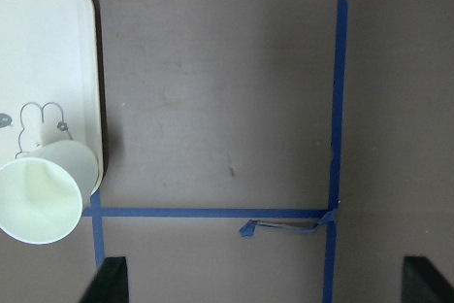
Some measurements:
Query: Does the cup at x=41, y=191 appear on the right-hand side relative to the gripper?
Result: No
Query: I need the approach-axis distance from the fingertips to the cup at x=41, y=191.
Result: Approximately 264mm
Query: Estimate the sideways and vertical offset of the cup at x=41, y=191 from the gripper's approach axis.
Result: 199mm to the left, then 57mm down
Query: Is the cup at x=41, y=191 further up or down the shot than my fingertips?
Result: Up
